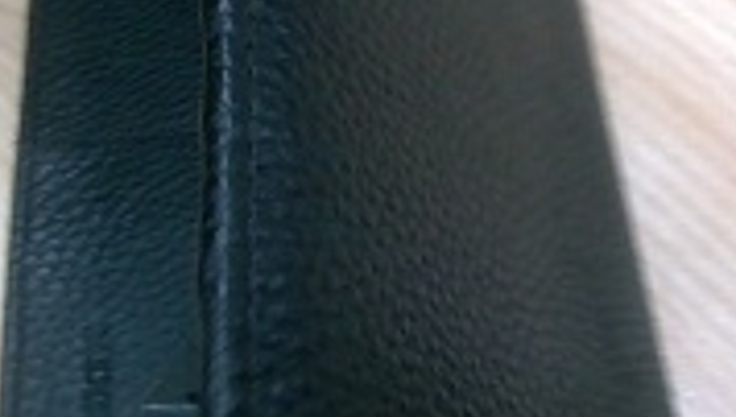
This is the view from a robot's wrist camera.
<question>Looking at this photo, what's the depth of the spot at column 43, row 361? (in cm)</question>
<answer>13.2</answer>
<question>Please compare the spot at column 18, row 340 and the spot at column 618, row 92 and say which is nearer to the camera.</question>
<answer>spot at column 18, row 340</answer>
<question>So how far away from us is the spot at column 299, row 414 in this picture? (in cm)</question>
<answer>7.8</answer>
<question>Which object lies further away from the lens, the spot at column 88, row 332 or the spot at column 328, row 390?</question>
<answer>spot at column 88, row 332</answer>
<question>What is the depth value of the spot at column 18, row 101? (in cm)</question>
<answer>17.2</answer>
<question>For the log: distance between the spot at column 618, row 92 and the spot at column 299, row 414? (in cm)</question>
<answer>11.5</answer>
